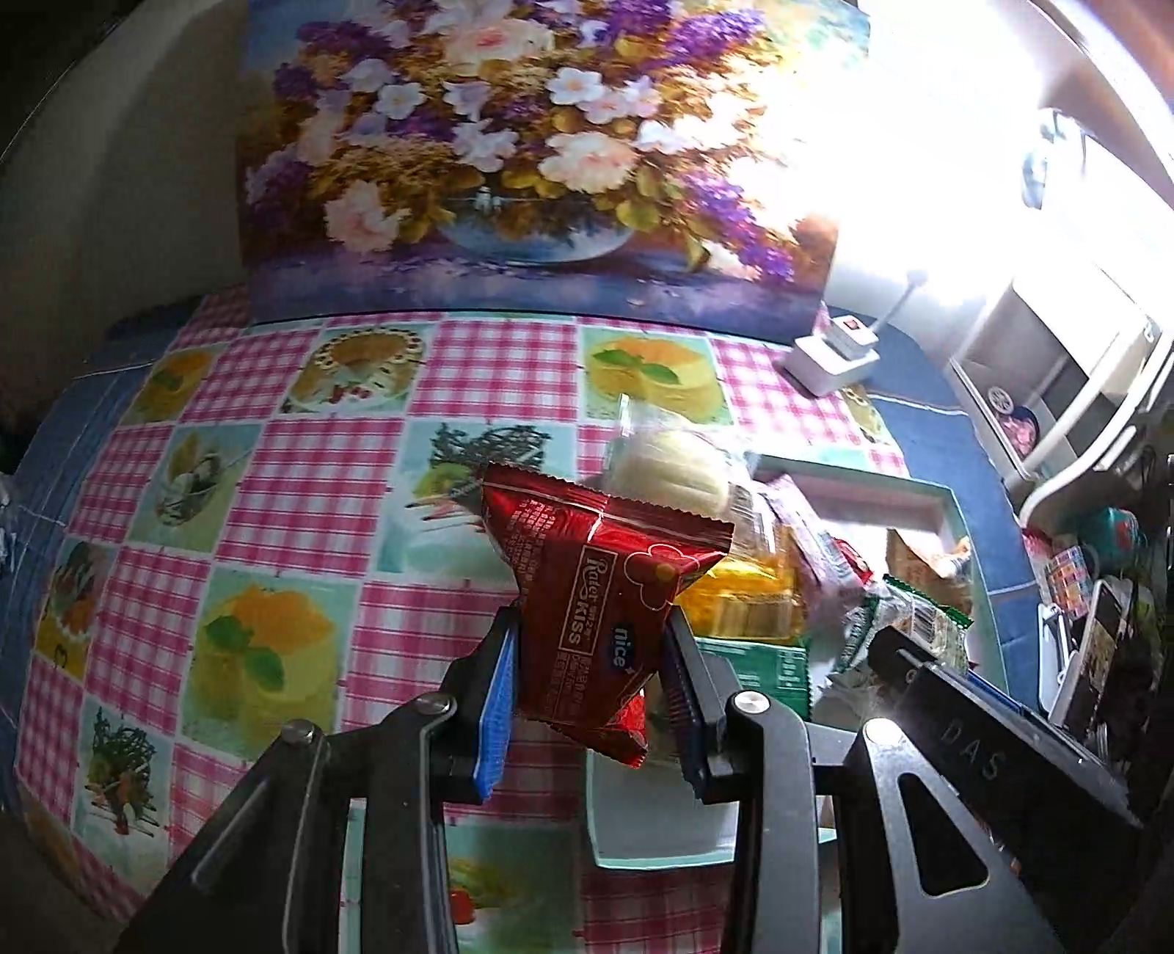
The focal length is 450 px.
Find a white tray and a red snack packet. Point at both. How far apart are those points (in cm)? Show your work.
White tray: pixel (661, 830), depth ≈ 17.6 cm
Red snack packet: pixel (595, 588), depth ≈ 11.5 cm
Difference across the image ≈ 14.2 cm
Depth difference = 17.6 - 11.5 = 6.1 cm
Total distance = √(difference across the image² + depth difference²) = √(14.2² + 6.1²) = 15.5 cm
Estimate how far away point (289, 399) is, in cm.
30.6
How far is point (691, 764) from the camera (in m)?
0.075
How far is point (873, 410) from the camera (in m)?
0.371
